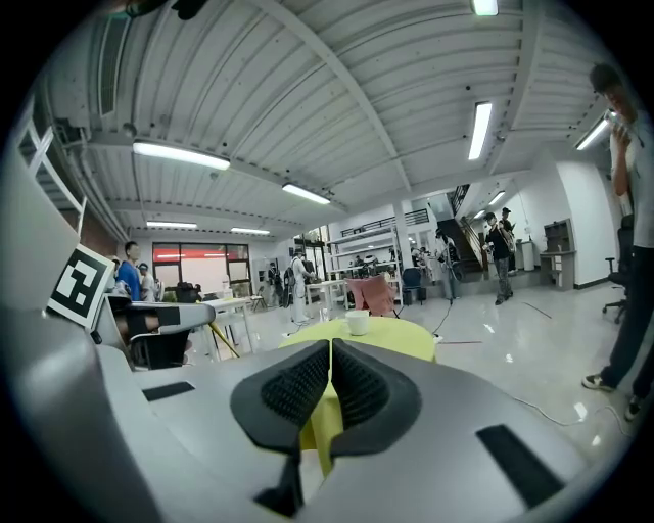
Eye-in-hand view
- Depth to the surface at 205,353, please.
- It's 198.0 centimetres away.
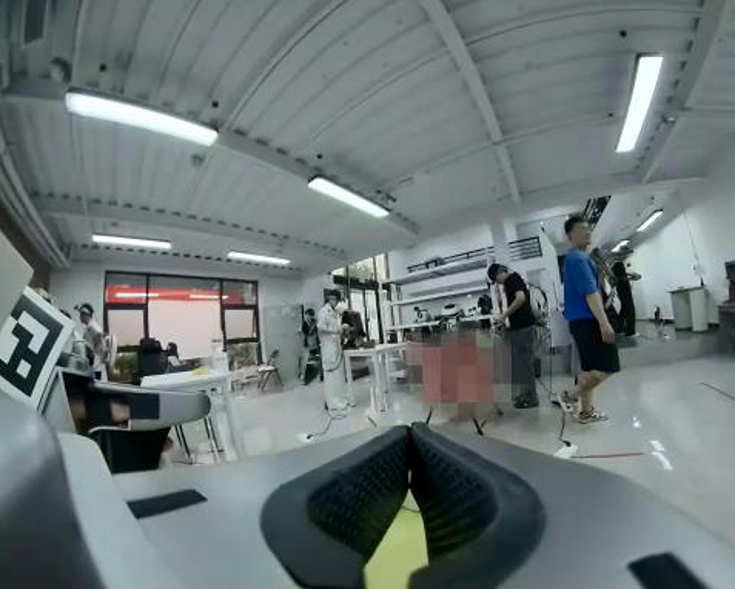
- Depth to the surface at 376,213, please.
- It's 332.5 centimetres away.
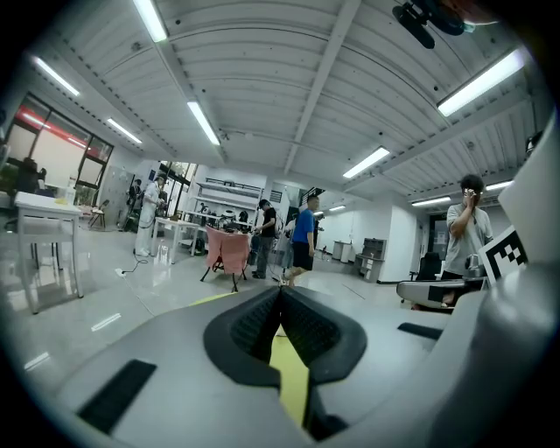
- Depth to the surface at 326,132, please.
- It's 227.0 centimetres away.
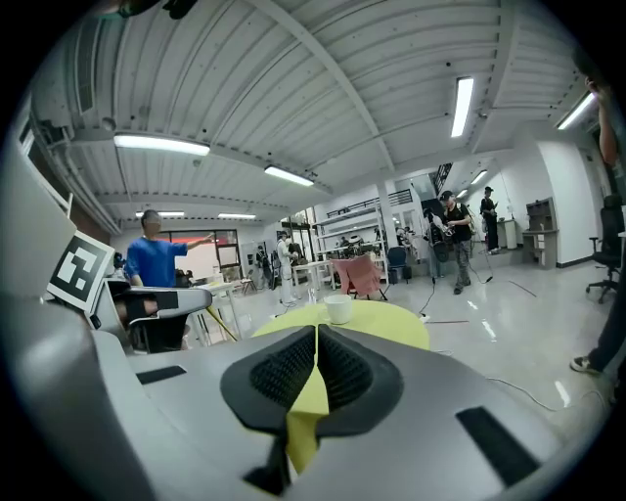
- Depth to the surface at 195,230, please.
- It's 495.2 centimetres away.
